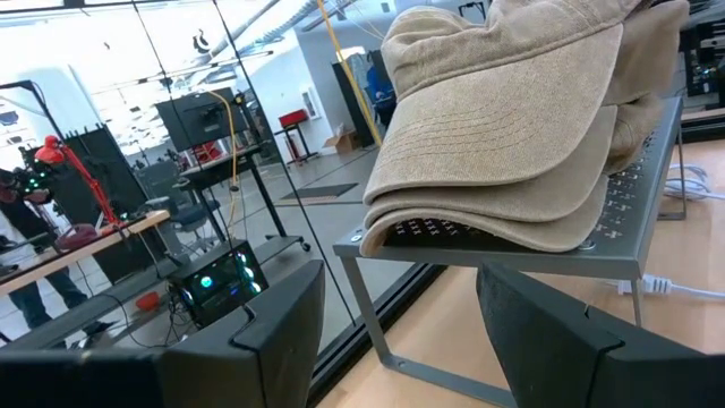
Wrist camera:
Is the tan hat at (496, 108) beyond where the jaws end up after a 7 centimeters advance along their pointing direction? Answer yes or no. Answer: Yes.
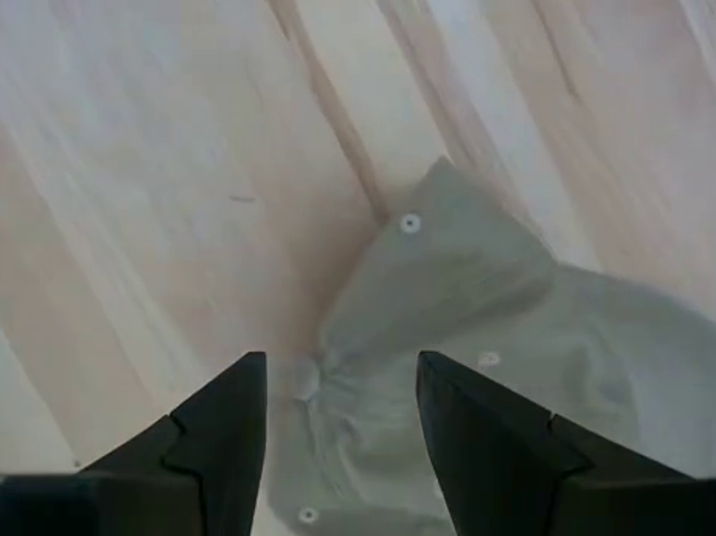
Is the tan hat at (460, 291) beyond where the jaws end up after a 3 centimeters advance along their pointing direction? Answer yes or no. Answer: Yes.
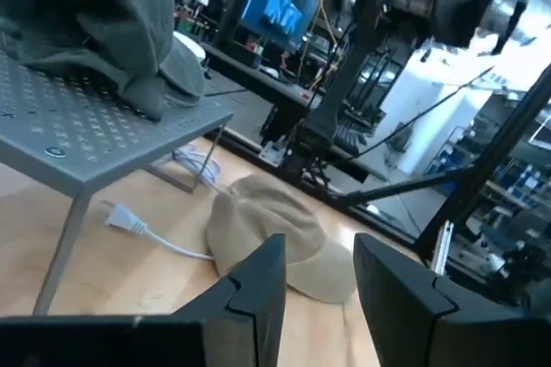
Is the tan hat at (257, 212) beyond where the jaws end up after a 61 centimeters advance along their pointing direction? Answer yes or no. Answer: No.
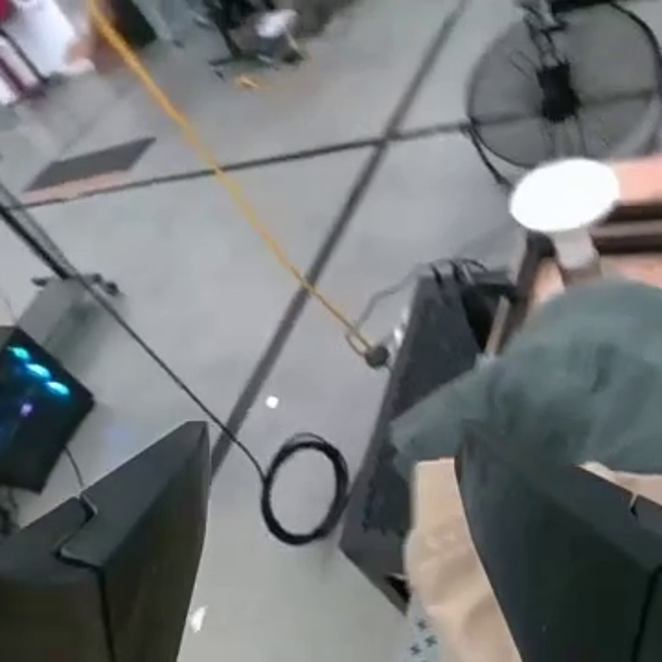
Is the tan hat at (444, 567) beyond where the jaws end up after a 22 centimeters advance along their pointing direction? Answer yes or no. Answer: No.
